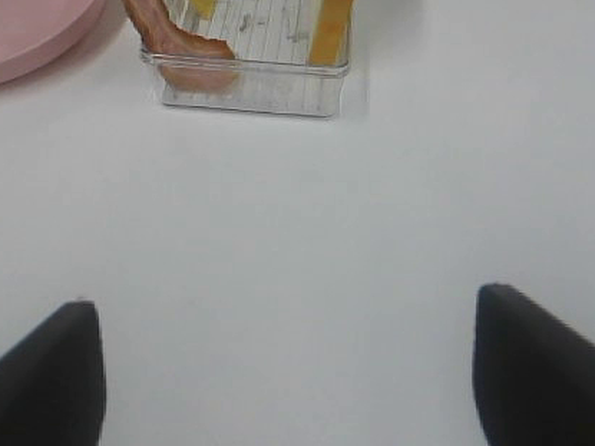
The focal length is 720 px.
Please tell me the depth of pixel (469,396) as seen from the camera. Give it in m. 0.364 meters.
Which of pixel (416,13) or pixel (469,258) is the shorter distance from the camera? Pixel (469,258), by the look of it.
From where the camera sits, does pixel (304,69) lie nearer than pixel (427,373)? no
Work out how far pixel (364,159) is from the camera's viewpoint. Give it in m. 0.448 meters, roughly.
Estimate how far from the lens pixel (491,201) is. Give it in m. Depth: 0.432 meters.
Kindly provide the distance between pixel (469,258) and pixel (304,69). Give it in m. Best guess: 0.147 meters.
